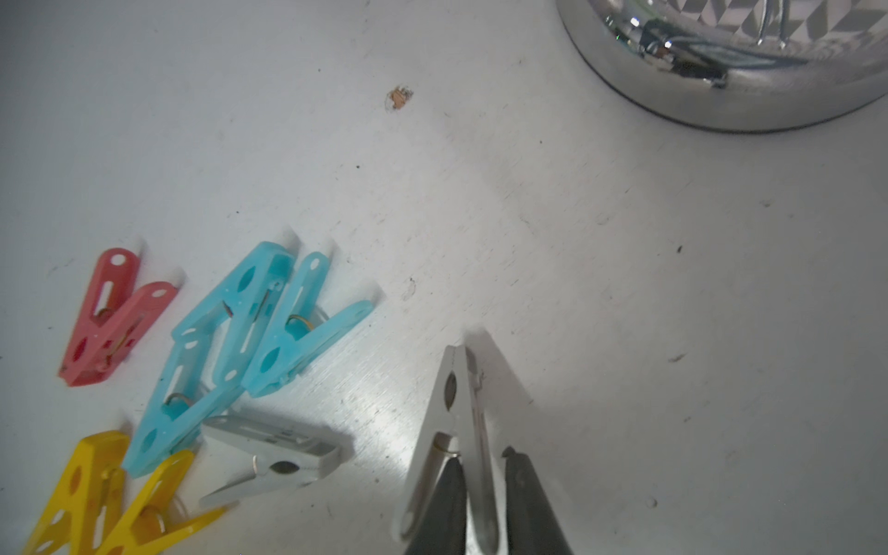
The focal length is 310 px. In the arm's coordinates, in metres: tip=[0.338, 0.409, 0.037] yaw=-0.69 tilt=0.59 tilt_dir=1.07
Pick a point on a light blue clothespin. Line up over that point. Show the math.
Light blue clothespin: pixel (242, 301)
Going straight down, the gripper lands at: (474, 465)
Offset right in the image ≈ -0.101 m
Offset up in the image ≈ 0.048 m
Image right, in the arm's axes = (cos(yaw), sin(yaw)) = (cos(-0.69), sin(-0.69)) = (0.771, -0.637)
Image up, in the arm's axes = (-sin(yaw), cos(yaw)) = (0.637, 0.771)
Move = offset right × image right + offset up × image up = -0.101 × (0.771, -0.637) + 0.048 × (0.637, 0.771) = (-0.047, 0.101) m
Goal = tip + move = (0.338, 0.409) + (-0.047, 0.101) = (0.291, 0.510) m
Distance to move = √((-0.047)² + 0.101²) = 0.111 m
Lined up before moving (within 0.02 m)? 0.111 ≥ 0.02, so no
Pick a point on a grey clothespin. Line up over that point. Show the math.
Grey clothespin: pixel (294, 459)
Going straight down, the gripper lands at: (474, 465)
Offset right in the image ≈ -0.072 m
Offset up in the image ≈ -0.009 m
Image right, in the arm's axes = (cos(yaw), sin(yaw)) = (cos(-0.69), sin(-0.69)) = (0.771, -0.637)
Image up, in the arm's axes = (-sin(yaw), cos(yaw)) = (0.637, 0.771)
Move = offset right × image right + offset up × image up = -0.072 × (0.771, -0.637) + (-0.009) × (0.637, 0.771) = (-0.061, 0.039) m
Goal = tip + move = (0.338, 0.409) + (-0.061, 0.039) = (0.277, 0.448) m
Distance to move = √((-0.061)² + 0.039²) = 0.072 m
Lined up before moving (within 0.02 m)? 0.072 ≥ 0.02, so no
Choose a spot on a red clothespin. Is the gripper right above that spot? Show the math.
Red clothespin: pixel (118, 313)
Going straight down, the gripper lands at: (474, 465)
Offset right in the image ≈ -0.161 m
Offset up in the image ≈ 0.044 m
Image right, in the arm's axes = (cos(yaw), sin(yaw)) = (cos(-0.69), sin(-0.69)) = (0.771, -0.637)
Image up, in the arm's axes = (-sin(yaw), cos(yaw)) = (0.637, 0.771)
Move = offset right × image right + offset up × image up = -0.161 × (0.771, -0.637) + 0.044 × (0.637, 0.771) = (-0.096, 0.136) m
Goal = tip + move = (0.338, 0.409) + (-0.096, 0.136) = (0.242, 0.545) m
Distance to move = √((-0.096)² + 0.136²) = 0.166 m
Lined up (within 0.02 m)? 0.166 ≥ 0.02, so no
